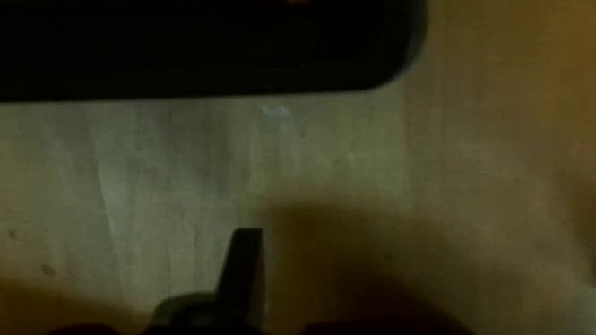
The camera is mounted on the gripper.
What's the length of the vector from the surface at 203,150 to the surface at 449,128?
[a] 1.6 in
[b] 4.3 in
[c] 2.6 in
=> [c] 2.6 in
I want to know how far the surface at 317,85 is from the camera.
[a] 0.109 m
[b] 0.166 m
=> [a] 0.109 m
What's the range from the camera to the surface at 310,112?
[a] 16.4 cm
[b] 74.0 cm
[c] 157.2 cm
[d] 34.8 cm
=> [a] 16.4 cm
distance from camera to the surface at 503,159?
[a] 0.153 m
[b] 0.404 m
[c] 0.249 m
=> [a] 0.153 m
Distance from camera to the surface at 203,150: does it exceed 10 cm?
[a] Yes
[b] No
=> [a] Yes
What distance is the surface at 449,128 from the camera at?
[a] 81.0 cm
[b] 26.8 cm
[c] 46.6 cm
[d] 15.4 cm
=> [d] 15.4 cm
